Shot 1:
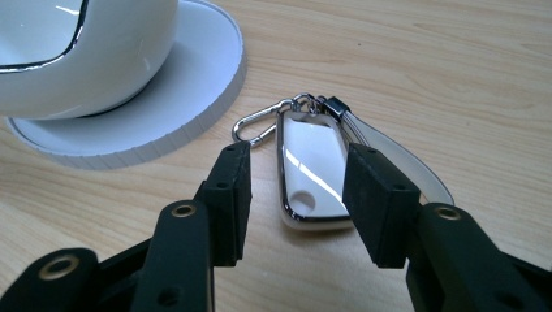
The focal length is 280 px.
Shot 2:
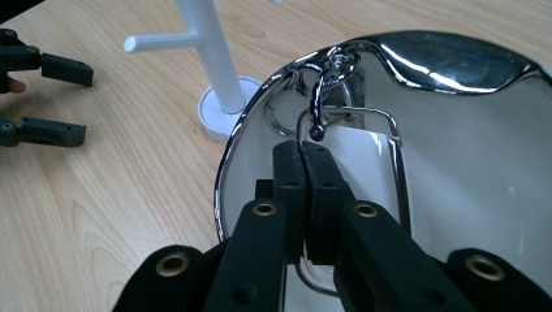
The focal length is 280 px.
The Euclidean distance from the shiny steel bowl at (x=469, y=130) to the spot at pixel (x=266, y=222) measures 10.0 centimetres.
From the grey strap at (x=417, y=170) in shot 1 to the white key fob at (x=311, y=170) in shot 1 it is 5.2 centimetres.
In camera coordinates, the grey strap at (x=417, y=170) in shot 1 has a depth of 13.9 centimetres.
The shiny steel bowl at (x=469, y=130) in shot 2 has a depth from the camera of 11.8 centimetres.
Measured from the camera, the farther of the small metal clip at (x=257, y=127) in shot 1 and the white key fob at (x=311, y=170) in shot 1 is the small metal clip.
